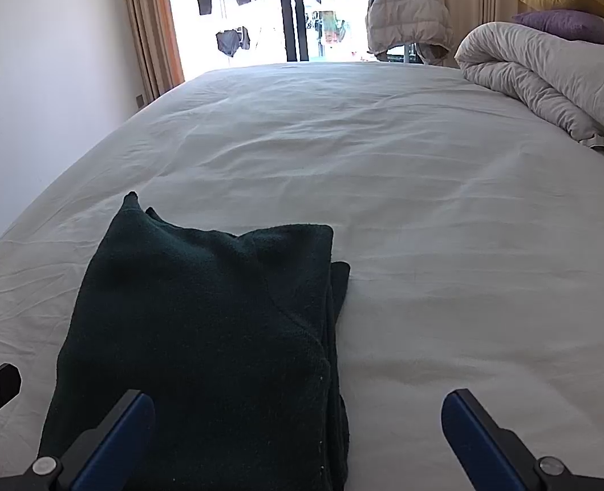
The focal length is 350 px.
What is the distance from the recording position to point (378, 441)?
0.704 feet

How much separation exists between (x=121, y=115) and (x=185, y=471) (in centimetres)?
239.5

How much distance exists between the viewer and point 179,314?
26.1 centimetres

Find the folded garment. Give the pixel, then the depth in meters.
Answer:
(205, 373), 0.222 meters

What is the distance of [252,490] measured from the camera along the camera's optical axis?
0.526 feet

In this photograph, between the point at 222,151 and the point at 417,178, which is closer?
the point at 417,178

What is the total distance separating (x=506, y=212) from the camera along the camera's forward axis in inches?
17.22

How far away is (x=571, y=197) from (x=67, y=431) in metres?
0.750

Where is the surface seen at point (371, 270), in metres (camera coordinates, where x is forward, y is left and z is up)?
(0.357, -0.072, -0.025)

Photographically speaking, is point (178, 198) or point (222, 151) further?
point (222, 151)

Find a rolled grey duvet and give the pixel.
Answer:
(587,82)

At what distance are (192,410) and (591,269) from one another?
47.5 centimetres

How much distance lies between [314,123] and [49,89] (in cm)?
152.5

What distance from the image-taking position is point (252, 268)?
11.88 inches

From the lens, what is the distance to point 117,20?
1790mm

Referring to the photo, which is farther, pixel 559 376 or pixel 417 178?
pixel 417 178

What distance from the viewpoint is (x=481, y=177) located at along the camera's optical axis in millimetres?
523

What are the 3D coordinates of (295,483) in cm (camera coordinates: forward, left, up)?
(15.9, 0.3, -12.8)

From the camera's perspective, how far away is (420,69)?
1348mm

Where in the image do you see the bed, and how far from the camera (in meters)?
(496, 248), 0.378 meters
